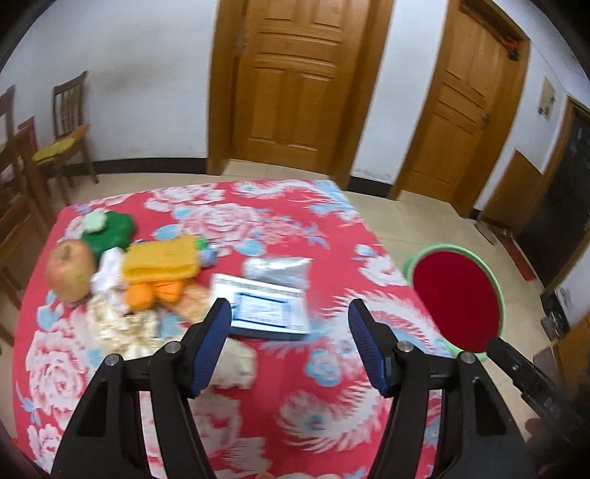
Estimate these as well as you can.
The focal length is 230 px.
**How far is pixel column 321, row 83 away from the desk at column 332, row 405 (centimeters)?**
163.0 centimeters

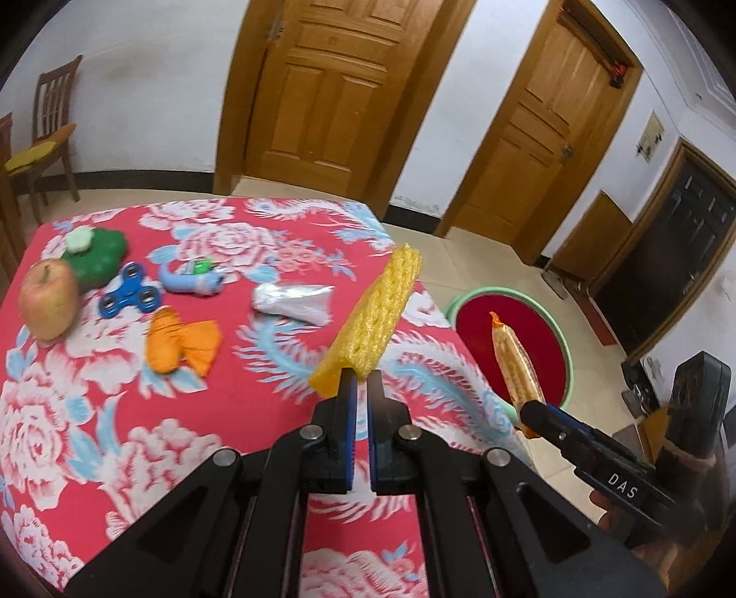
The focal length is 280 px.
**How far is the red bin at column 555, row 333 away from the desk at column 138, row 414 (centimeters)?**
56.6 centimeters

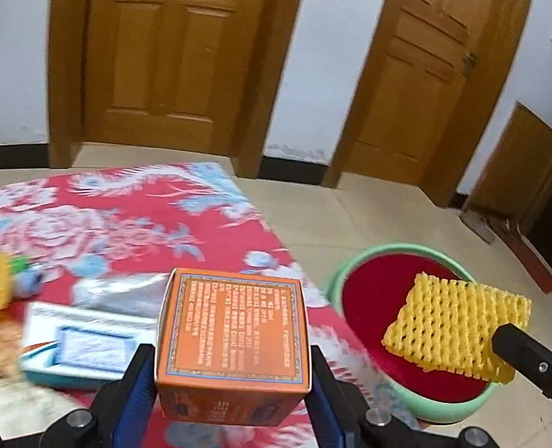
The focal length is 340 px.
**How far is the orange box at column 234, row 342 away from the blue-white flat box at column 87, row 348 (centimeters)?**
12.5 centimeters

